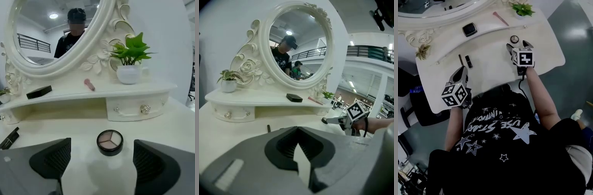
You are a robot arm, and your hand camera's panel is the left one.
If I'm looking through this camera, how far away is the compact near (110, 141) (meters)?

0.123 m

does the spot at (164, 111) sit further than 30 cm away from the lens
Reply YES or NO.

NO

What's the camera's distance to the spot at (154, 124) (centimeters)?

15.3 cm

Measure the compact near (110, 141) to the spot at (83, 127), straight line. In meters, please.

0.089 m

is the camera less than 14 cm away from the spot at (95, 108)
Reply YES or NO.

NO

